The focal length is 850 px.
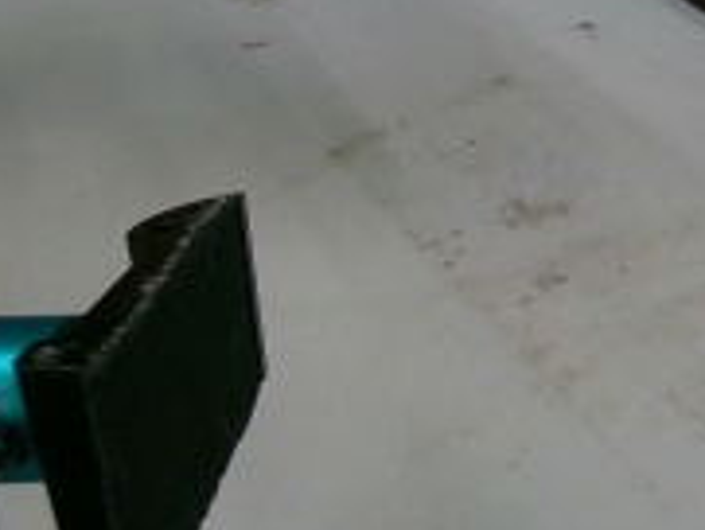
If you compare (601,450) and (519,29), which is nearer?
(601,450)

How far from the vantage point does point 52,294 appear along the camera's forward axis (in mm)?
271

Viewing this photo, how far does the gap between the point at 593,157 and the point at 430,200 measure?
0.183 ft

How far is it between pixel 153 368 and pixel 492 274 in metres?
0.17

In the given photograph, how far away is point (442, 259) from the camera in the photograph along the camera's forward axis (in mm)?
249

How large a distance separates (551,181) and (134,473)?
209 mm

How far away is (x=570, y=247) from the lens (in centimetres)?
24.2

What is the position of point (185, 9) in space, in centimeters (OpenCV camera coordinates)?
(-7.3, -11.5, 40.2)

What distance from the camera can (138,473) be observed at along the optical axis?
0.268 ft

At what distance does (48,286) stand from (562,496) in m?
0.17

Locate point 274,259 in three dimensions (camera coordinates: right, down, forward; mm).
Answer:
(-22, -2, 263)

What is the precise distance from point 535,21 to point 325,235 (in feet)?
0.47

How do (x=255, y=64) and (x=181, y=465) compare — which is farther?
(x=255, y=64)

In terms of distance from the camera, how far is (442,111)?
1.002 feet

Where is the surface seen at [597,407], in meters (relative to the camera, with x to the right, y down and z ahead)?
(0.060, 0.035, 0.199)

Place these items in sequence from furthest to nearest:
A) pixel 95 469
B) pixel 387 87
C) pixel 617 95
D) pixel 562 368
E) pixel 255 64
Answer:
pixel 255 64 → pixel 387 87 → pixel 617 95 → pixel 562 368 → pixel 95 469

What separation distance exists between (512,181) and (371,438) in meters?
0.10

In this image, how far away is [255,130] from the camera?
318 mm

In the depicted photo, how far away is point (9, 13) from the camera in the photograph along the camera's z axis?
429 millimetres

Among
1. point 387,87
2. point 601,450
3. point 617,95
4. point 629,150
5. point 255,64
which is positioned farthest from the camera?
point 255,64

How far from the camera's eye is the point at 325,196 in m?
0.28

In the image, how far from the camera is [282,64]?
35.0 cm

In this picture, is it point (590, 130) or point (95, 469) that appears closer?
point (95, 469)
